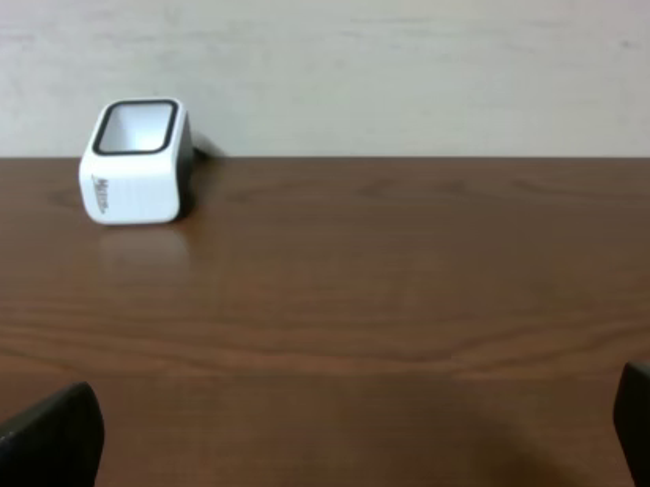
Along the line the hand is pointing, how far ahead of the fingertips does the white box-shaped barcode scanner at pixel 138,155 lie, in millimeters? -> Approximately 372mm.
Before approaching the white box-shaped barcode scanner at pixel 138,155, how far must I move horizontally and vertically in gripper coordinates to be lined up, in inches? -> Left by 7.4in / down by 2.1in.
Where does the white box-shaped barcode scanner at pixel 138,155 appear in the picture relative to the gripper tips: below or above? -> Above.
